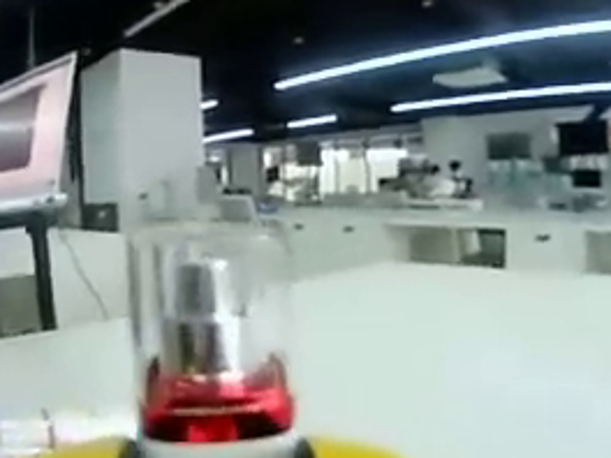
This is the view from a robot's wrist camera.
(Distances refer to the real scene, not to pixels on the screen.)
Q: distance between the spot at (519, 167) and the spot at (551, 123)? The spot at (519, 167) and the spot at (551, 123) are 0.59 m apart.
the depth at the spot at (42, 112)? Looking through the camera, the spot at (42, 112) is about 0.72 m away.
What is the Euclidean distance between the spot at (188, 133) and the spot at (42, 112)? The spot at (188, 133) and the spot at (42, 112) sit about 4.23 m from each other.
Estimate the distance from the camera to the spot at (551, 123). In this image, the depth of the spot at (551, 123) is roughly 4.54 m.
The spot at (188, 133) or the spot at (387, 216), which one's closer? Between the spot at (188, 133) and the spot at (387, 216), the nearer to the camera turns out to be the spot at (387, 216).
